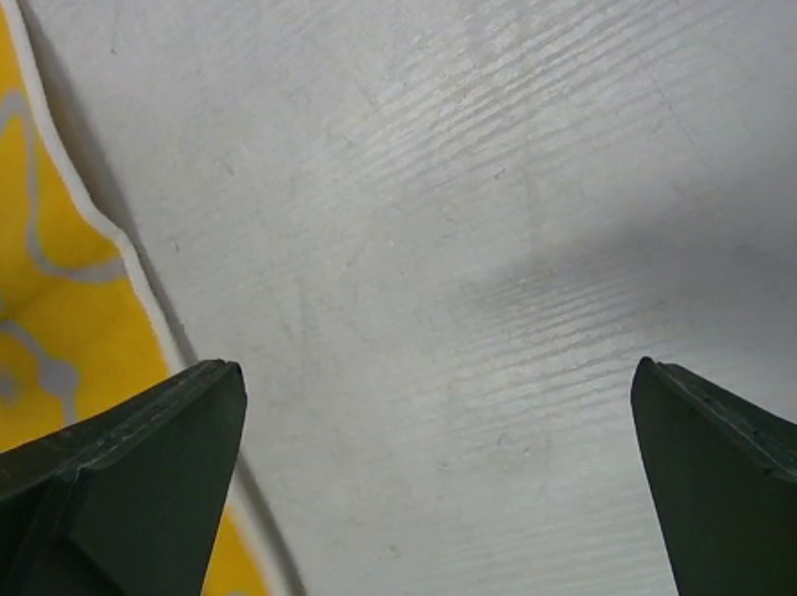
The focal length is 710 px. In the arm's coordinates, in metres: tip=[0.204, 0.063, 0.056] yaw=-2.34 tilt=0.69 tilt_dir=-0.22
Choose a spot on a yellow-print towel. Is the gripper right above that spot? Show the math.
Yellow-print towel: pixel (18, 324)
Going straight down, the gripper lands at: (510, 288)
Offset right in the picture ≈ -0.211 m
Offset up in the picture ≈ -0.043 m
Picture right, in the arm's axes = (cos(yaw), sin(yaw)) = (cos(-2.34), sin(-2.34)) = (-0.696, -0.718)
Picture up, in the arm's axes = (-sin(yaw), cos(yaw)) = (0.718, -0.696)
Move = offset right * picture right + offset up * picture up = -0.211 * (-0.696, -0.718) + (-0.043) * (0.718, -0.696) = (0.116, 0.181) m
Target = tip + move = (0.204, 0.063) + (0.116, 0.181) = (0.320, 0.244) m
Distance to move = sqrt(0.116^2 + 0.181^2) = 0.215 m
Lined up (within 0.02 m)? 0.215 >= 0.02, so no
